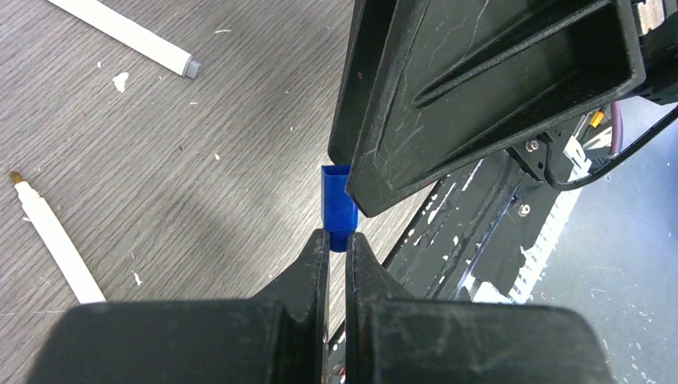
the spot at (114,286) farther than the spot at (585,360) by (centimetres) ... 15.5
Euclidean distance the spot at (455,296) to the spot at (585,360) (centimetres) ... 25.9
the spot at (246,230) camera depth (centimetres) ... 21.6
